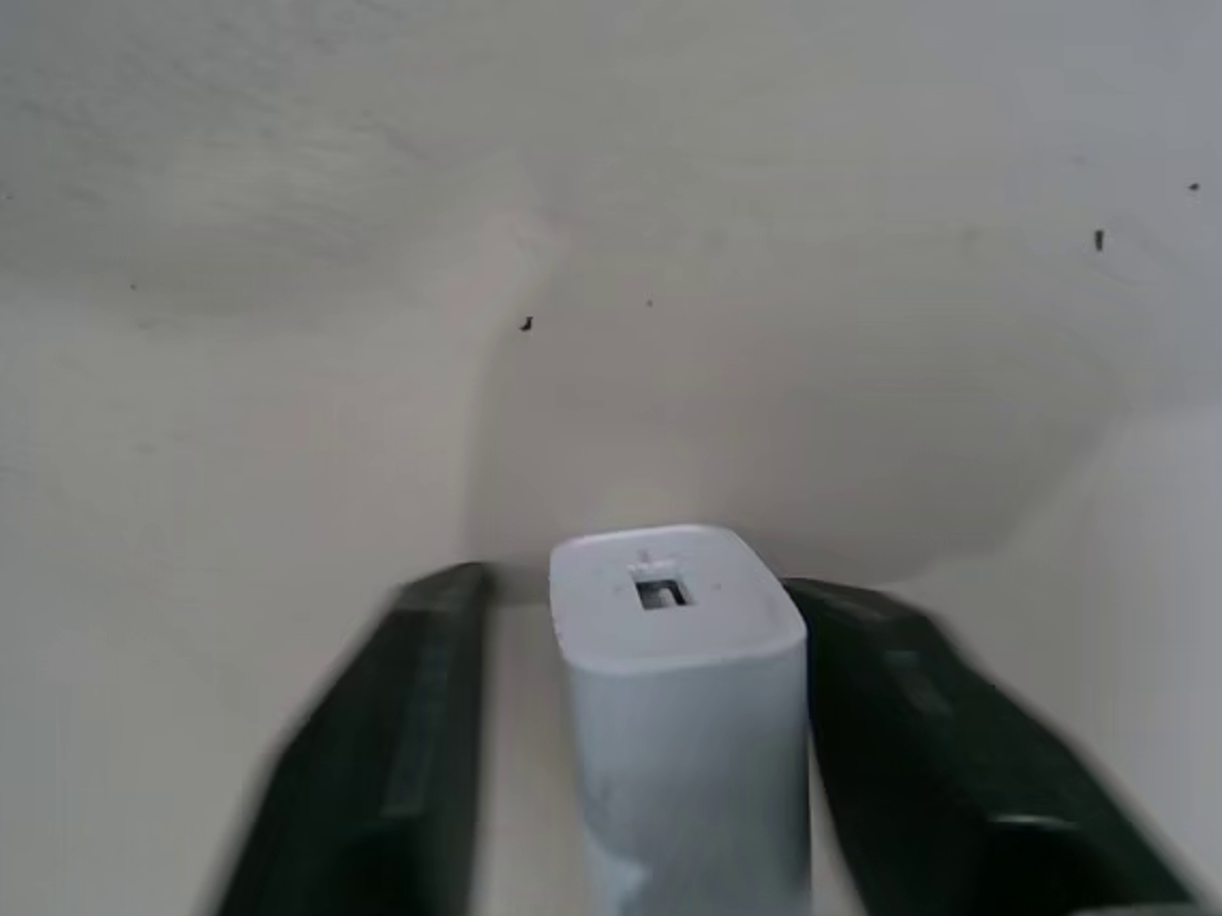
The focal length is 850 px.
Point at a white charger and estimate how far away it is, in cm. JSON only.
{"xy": [681, 636], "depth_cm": 8.0}
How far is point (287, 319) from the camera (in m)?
0.095
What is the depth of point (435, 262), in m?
0.094
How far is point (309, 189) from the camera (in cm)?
9.1
